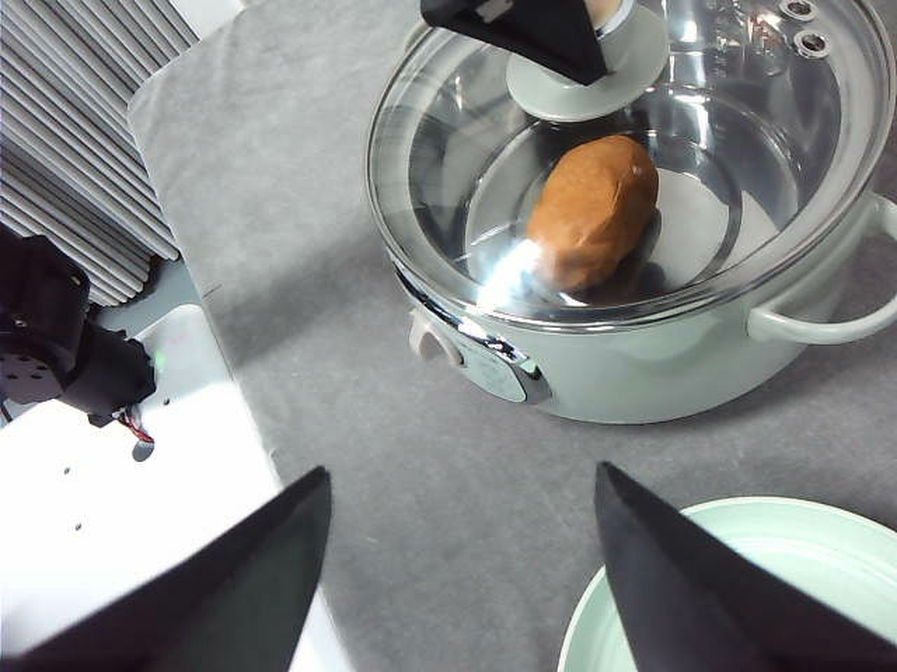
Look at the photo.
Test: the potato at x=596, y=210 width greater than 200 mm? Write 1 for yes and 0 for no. 0
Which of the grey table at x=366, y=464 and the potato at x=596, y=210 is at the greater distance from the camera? That's the grey table.
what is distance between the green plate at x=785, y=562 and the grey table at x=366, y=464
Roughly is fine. Straight line: 24 cm.
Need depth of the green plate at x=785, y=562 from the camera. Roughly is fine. Roughly 31 cm from the viewpoint.
